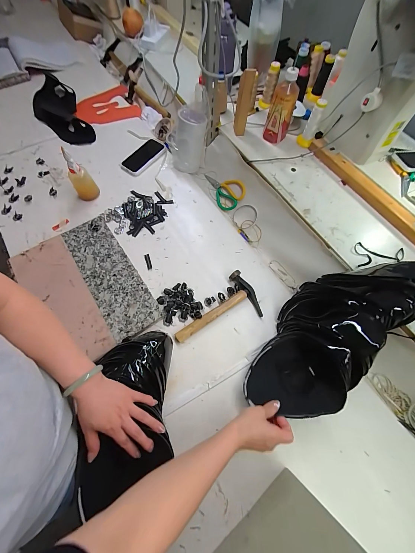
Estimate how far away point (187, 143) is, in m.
0.721
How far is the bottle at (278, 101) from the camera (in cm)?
69.8
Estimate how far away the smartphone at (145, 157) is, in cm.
84.7
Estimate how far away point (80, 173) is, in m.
0.686
